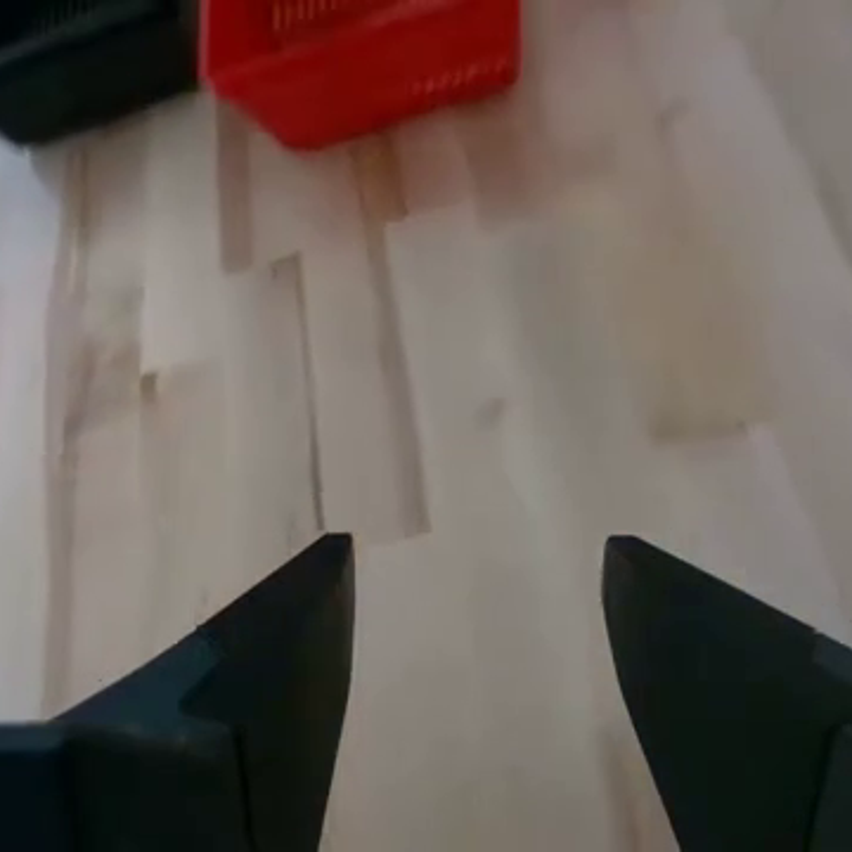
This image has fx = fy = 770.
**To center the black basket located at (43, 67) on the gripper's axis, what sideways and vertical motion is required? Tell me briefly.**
You'd move 213 millimeters to the left and 102 millimeters up.

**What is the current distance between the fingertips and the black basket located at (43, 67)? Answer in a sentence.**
The straight-line distance between the gripper tips and the black basket located at (43, 67) is 433 millimeters.

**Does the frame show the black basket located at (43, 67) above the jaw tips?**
Yes.

